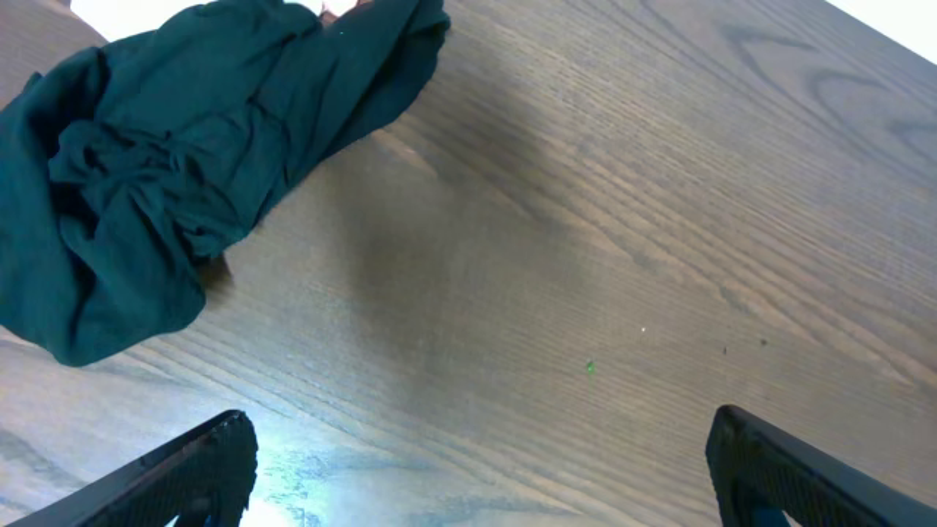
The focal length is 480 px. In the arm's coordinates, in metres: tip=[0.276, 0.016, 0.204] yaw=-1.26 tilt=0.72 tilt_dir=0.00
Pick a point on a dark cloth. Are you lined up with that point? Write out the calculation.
Dark cloth: at (170, 131)
Where the gripper would land if lowered straight down: (378, 390)
Gap right in the picture ≈ -0.121 m
Gap up in the picture ≈ 0.134 m
Picture right, in the arm's axes = (cos(yaw), sin(yaw)) = (cos(-1.26), sin(-1.26)) = (0.306, -0.952)
Picture up, in the arm's axes = (-sin(yaw), cos(yaw)) = (0.952, 0.306)
Move = gap right × picture right + gap up × picture up = -0.121 × (0.306, -0.952) + 0.134 × (0.952, 0.306) = (0.091, 0.156) m
New position = tip + move = (0.276, 0.016) + (0.091, 0.156) = (0.367, 0.172) m
Distance to move = √(0.091² + 0.156²) = 0.181 m
Lined up (within 0.02 m)? 0.181 ≥ 0.02, so no
